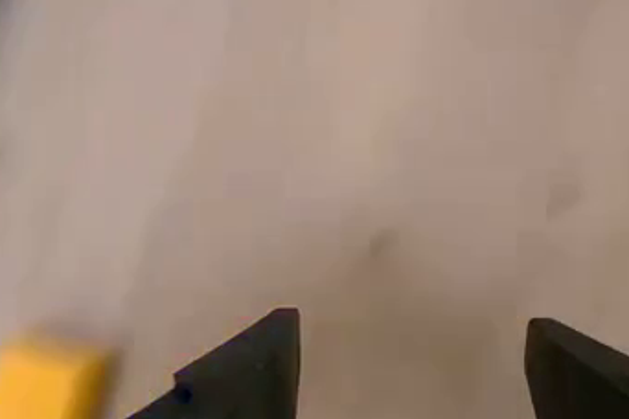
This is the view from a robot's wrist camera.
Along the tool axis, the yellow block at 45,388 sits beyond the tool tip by 1.2 inches.
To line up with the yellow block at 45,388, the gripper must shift left.
